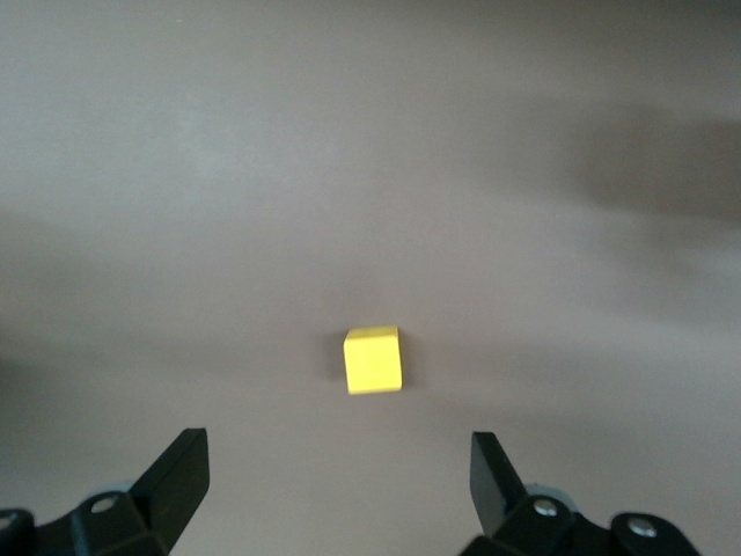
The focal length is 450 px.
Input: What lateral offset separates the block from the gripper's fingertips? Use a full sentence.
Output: Taken left-right from the claw, the block is located 1.2 cm to the right.
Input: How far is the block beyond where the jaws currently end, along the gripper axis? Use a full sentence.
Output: The fingertips would come level with the block after a forward move of 24.3 cm.
